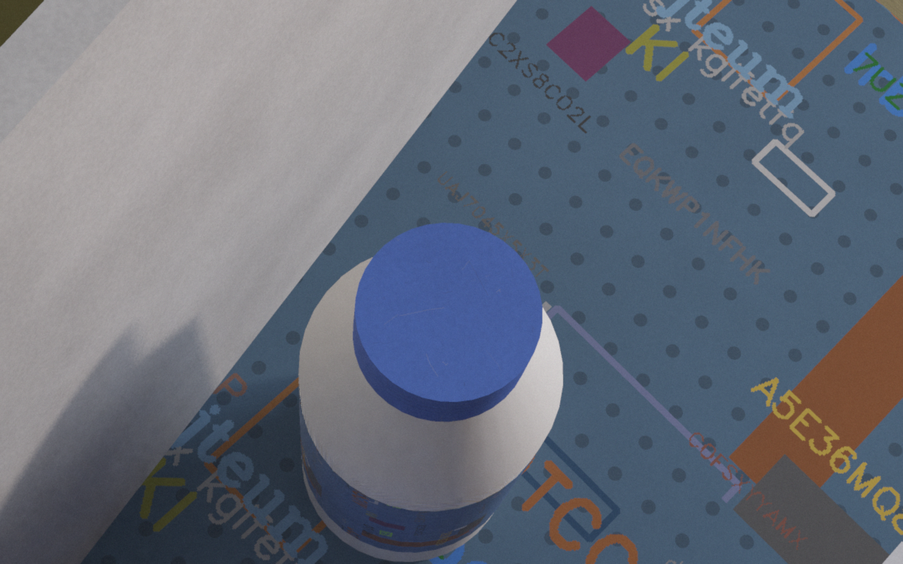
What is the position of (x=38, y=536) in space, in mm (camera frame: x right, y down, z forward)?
(-79, 49, 261)

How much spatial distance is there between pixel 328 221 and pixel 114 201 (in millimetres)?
128

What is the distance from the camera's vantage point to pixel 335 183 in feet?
1.000

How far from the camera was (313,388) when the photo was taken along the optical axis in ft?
0.786

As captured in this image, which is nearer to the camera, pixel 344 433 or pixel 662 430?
pixel 344 433

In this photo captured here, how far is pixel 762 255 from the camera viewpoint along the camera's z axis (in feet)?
1.132

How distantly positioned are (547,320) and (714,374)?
96 mm

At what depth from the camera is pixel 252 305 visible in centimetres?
30.4

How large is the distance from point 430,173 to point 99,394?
0.414 ft

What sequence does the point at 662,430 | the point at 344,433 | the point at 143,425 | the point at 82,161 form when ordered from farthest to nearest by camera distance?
the point at 662,430 → the point at 143,425 → the point at 344,433 → the point at 82,161

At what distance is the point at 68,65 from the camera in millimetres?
158

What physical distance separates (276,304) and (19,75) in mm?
170

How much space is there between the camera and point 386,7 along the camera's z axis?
0.258 m

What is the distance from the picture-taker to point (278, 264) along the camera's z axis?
30.2 cm

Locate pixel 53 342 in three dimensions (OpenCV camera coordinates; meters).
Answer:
(-0.060, 0.009, 0.206)

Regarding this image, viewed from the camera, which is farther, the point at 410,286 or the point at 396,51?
the point at 396,51

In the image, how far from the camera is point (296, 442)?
1.042ft
